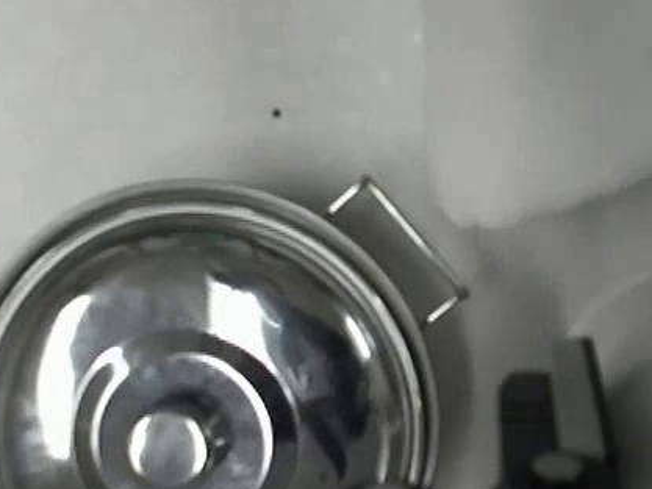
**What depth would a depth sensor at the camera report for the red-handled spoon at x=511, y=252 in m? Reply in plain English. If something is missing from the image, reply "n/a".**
n/a

**distance camera the surface at x=180, y=466
Use m. Reply in plain English.**
It's about 0.232 meters away.

**Estimate the distance between the camera and the shiny steel bowl at x=174, y=411. Use m. Reply in plain English. If something is missing from the image, reply "n/a".**
About 0.232 meters from the camera.

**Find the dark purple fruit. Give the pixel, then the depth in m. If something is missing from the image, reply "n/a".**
n/a

